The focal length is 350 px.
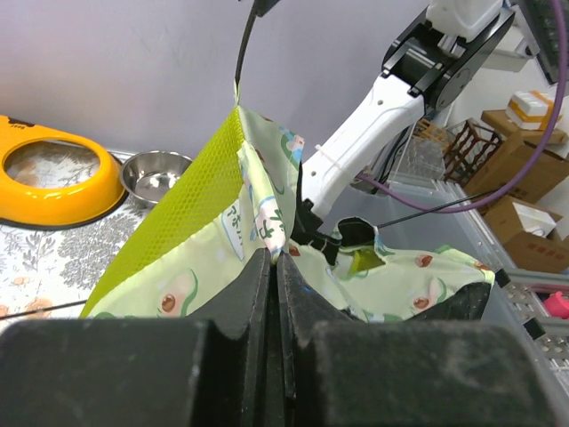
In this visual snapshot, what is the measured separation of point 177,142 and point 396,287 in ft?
1.687

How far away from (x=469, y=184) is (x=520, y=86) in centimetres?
69.4

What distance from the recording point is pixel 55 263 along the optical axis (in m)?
0.459

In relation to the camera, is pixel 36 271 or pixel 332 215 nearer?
pixel 36 271

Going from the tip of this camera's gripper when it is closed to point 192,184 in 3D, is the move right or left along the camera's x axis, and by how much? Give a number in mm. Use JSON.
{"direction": "left", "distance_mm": 50}

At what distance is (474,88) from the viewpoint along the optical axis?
2.576 metres

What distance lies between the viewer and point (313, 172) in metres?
0.444

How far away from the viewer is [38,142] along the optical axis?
23.14 inches

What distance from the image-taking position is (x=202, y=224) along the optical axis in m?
0.205

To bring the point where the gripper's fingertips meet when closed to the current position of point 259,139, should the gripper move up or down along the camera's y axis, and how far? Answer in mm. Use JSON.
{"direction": "up", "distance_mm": 64}

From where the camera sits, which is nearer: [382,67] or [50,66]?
[382,67]

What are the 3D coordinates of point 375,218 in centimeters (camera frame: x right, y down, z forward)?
(20.3, 0.3, 72.3)

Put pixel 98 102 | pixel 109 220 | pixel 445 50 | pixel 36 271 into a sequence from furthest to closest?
pixel 98 102 > pixel 109 220 > pixel 36 271 > pixel 445 50

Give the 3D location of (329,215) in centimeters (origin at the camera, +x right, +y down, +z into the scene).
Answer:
(10.2, -0.2, 68.6)

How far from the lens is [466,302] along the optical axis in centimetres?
30.1

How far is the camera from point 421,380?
0.100 feet

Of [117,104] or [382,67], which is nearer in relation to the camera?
[382,67]

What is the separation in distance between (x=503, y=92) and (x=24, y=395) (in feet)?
9.310

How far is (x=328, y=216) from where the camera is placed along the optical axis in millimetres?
685

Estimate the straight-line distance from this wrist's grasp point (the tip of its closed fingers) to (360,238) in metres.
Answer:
0.269

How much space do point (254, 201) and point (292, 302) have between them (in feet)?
0.239

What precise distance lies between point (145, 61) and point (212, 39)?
118 millimetres

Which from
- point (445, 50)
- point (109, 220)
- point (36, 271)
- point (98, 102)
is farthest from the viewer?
point (98, 102)

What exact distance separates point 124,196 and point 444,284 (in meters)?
0.491

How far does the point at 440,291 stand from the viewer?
0.314 meters

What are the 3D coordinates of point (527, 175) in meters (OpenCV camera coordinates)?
(1.377, -0.226, 1.898)

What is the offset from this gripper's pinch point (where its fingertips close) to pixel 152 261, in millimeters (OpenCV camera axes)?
(-74, 9, 61)
